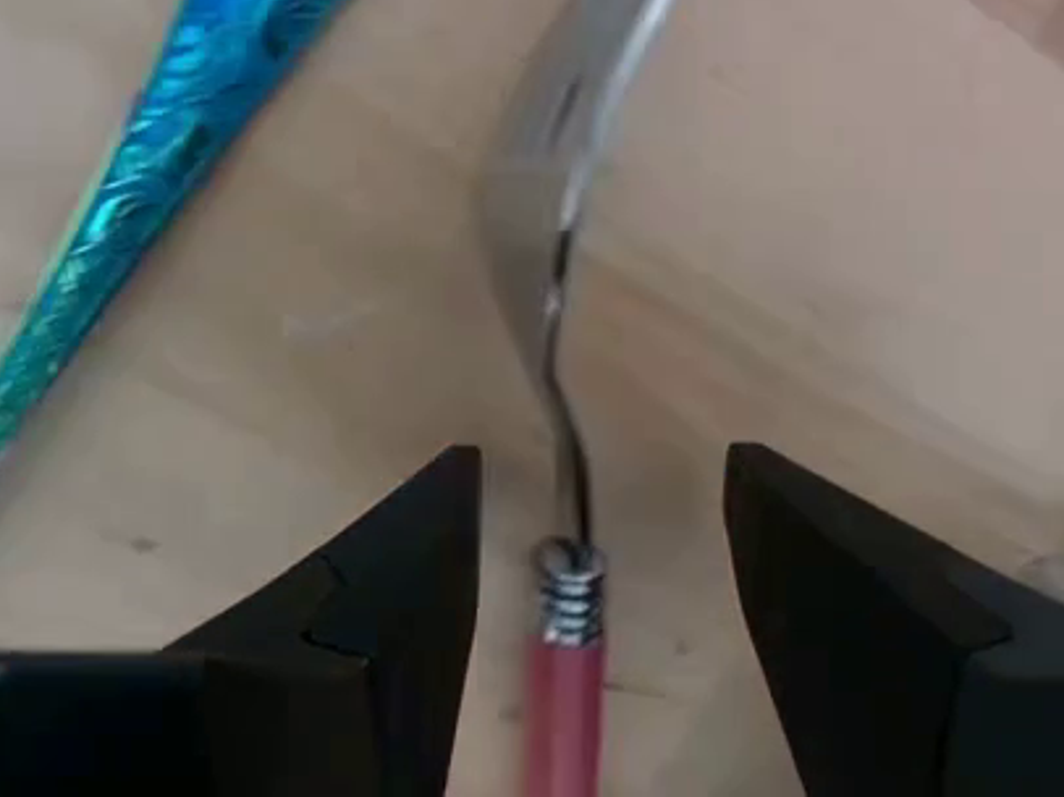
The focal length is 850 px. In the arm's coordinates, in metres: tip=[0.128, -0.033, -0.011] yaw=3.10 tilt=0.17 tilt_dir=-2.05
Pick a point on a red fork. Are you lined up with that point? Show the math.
Red fork: pixel (567, 688)
Spot straight below the gripper: (612, 469)
Error right in the picture ≈ -0.007 m
Error up in the picture ≈ -0.028 m
Picture right, in the arm's axes = (cos(yaw), sin(yaw)) = (cos(3.10), sin(3.10)) = (-0.999, 0.042)
Picture up, in the arm's axes = (-sin(yaw), cos(yaw)) = (-0.042, -0.999)
Move = error right × picture right + error up × picture up = -0.007 × (-0.999, 0.042) + (-0.028) × (-0.042, -0.999) = (0.008, 0.028) m
Goal = tip + move = (0.128, -0.033) + (0.008, 0.028) = (0.136, -0.005) m
Distance to move = √(0.008² + 0.028²) = 0.029 m
Lined up (within 0.02 m)? 0.029 ≥ 0.02, so no
